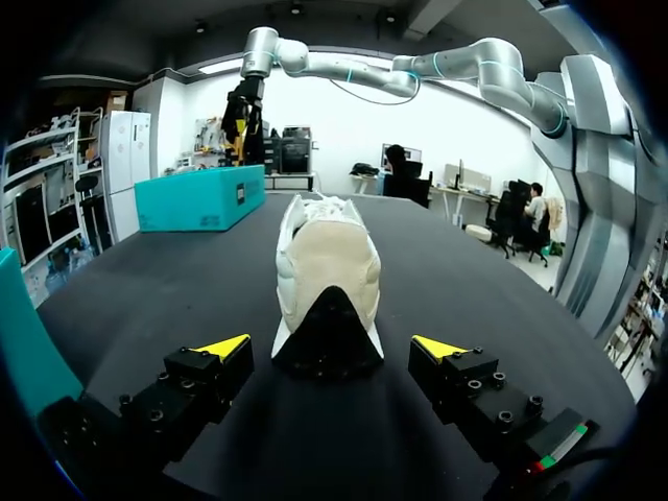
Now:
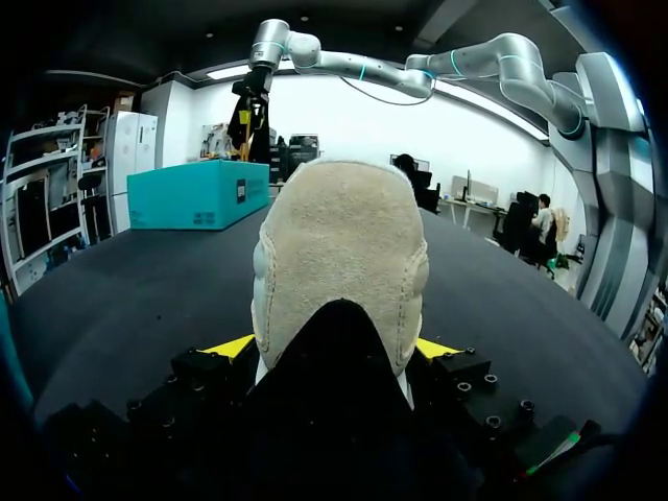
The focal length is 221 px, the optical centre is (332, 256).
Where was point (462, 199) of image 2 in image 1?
[455, 187]
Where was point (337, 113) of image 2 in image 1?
[329, 104]
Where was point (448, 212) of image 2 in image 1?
[440, 200]
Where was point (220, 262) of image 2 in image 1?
[230, 260]
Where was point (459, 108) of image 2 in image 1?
[452, 97]
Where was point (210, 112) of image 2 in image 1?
[203, 106]
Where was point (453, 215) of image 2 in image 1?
[445, 203]
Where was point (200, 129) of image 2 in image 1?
[194, 124]
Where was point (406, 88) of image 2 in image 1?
[391, 89]
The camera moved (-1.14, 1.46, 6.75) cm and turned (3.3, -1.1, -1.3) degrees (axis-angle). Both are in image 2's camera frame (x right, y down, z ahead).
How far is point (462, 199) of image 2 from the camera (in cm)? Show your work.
In image 1: (455, 187)
Lens distortion: too large to triangulate
Depth ≈ 280.9 cm
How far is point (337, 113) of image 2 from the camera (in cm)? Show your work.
In image 1: (329, 104)
Lens distortion: too large to triangulate
Depth ≈ 265.5 cm
